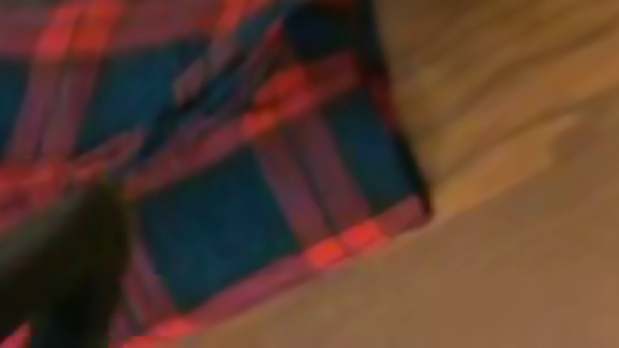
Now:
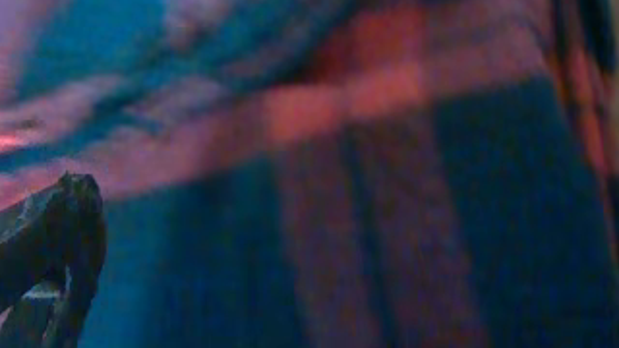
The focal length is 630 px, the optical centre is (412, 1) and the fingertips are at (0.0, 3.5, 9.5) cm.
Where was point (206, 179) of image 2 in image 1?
[218, 161]
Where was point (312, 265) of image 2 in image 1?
[280, 183]
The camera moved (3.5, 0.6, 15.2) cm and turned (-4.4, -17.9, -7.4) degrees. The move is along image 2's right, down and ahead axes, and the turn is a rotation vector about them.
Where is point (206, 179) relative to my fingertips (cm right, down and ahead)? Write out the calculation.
Same point in image 1: (218, 161)
Lens distortion: small
Corrected for the turn = (218, 161) rotated by (4.4, 17.9, 7.4) degrees = (407, 92)
Disparity in x = 407 − 206 = 201 px
Pixels from centre = 407 − 412 = -5 px
Depth = (focal length × move right − pixels from centre × move ahead) / disparity = (630 × 3.5 − (-5) × 15.2) / 201 = (2205 − (-76)) / 201 = 2281 / 201 = 11.3 cm
Right of the camera = (x − centre x) × depth / focal length = (206 − 412) × 11.3 / 630 = -3.7 cm
Down from the camera = (y − centre y) × depth / focal length = (179 − 1) × 11.3 / 630 = 3.2 cm
Offset = (right, down, depth) − fingertips = (-3.7, 3.2, 11.3) − (0.0, 3.5, 9.5) = (-3.7, -0.3, 1.8) cm
Would the fingertips close on that exact spot? no
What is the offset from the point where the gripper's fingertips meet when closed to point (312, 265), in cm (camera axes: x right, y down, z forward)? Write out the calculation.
Same point in image 1: (280, 183)
Lens distortion: small
Corrected for the turn = (280, 183) rotated by (4.4, 17.9, 7.4) degrees = (461, 123)
Disparity in x = 461 − 312 = 149 px
Pixels from centre = 461 − 412 = 49 px
Depth = (focal length × move right − pixels from centre × move ahead) / disparity = (630 × 3.5 − 49 × 15.2) / 149 = (2205 − 744.8) / 149 = 1460.2 / 149 = 9.8 cm
Right of the camera = (x − centre x) × depth / focal length = (312 − 412) × 9.8 / 630 = -1.6 cm
Down from the camera = (y − centre y) × depth / focal length = (265 − 1) × 9.8 / 630 = 4.1 cm
Offset = (right, down, depth) − fingertips = (-1.6, 4.1, 9.8) − (0.0, 3.5, 9.5) = (-1.6, 0.6, 0.3) cm
Would the fingertips close on that exact spot? yes
